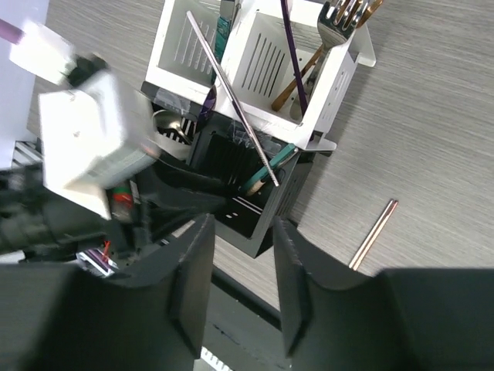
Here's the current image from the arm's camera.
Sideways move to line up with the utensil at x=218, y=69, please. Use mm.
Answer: 24 millimetres to the left
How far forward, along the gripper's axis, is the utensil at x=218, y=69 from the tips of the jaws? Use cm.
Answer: 16.9 centimetres
